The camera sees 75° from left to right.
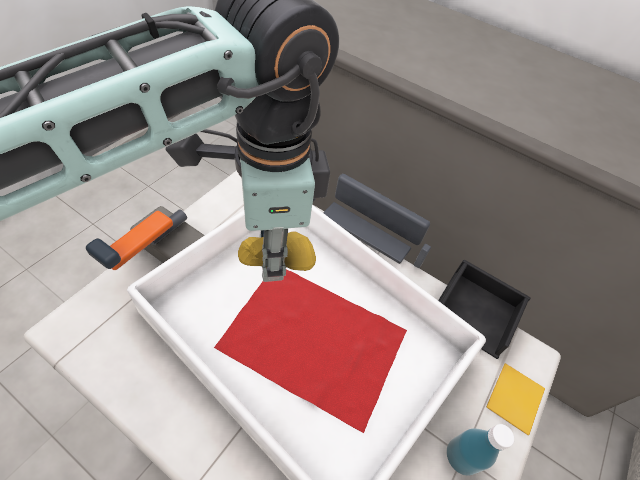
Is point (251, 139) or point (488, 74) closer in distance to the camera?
point (251, 139)

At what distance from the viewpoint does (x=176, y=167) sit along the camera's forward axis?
2034 millimetres

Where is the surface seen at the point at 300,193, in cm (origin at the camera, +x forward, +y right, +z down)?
(34.9, -1.6, -3.9)

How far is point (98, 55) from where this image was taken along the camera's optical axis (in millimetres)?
248

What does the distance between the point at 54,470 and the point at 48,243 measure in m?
0.881

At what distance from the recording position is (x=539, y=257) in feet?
3.833

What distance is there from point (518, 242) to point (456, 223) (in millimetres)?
182

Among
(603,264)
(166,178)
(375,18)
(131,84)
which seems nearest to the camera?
(131,84)

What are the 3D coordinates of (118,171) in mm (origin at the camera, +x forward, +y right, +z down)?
(1978, -964, -328)

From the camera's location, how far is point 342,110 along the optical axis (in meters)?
1.251

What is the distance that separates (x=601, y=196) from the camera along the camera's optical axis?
0.963 meters

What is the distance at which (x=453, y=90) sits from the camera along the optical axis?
1.143 meters

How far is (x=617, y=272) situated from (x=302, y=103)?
3.592 ft

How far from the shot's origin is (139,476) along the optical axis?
4.075ft

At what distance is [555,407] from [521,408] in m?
1.016

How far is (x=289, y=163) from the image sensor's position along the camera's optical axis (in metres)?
0.344

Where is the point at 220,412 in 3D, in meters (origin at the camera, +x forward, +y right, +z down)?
(0.643, -0.155, 0.268)

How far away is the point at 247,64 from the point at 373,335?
1.868 feet

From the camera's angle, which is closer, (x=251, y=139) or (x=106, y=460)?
(x=251, y=139)

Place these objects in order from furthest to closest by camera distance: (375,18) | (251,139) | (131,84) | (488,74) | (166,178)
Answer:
(166,178) → (375,18) → (488,74) → (251,139) → (131,84)

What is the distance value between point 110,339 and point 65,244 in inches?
48.60

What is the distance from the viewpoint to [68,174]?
0.771 ft

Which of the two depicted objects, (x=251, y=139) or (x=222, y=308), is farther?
(x=222, y=308)
